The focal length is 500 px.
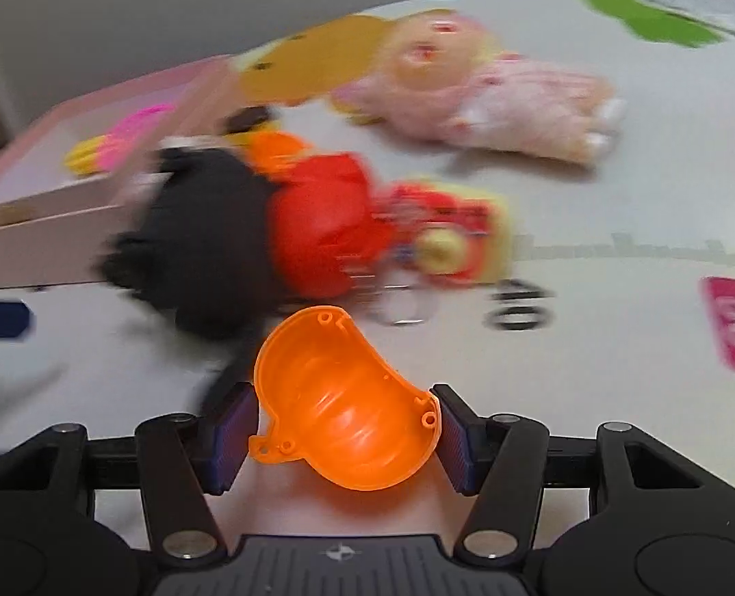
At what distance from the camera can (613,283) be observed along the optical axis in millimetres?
201

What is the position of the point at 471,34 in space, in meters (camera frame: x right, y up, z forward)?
(0.066, 0.161, 0.281)

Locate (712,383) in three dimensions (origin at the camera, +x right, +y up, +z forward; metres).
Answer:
(0.126, -0.032, 0.154)

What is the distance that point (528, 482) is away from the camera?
0.075m

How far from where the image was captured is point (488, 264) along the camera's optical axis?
0.208 meters

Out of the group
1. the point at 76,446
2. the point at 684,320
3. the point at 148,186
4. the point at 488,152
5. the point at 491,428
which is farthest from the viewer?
the point at 488,152

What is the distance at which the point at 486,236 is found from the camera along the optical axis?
200 mm

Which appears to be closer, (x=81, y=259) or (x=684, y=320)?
(x=684, y=320)

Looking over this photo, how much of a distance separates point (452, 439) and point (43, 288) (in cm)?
29.3

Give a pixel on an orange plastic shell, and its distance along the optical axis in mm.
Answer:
(343, 413), 132 mm

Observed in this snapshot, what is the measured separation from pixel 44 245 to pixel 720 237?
14.51 inches

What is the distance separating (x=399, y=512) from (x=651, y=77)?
0.337 m

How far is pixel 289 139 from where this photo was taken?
0.298 m

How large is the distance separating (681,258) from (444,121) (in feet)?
0.504

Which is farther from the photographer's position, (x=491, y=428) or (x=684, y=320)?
(x=684, y=320)

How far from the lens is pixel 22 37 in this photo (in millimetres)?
1167

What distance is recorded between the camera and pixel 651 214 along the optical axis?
0.226 meters

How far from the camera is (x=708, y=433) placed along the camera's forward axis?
0.141m
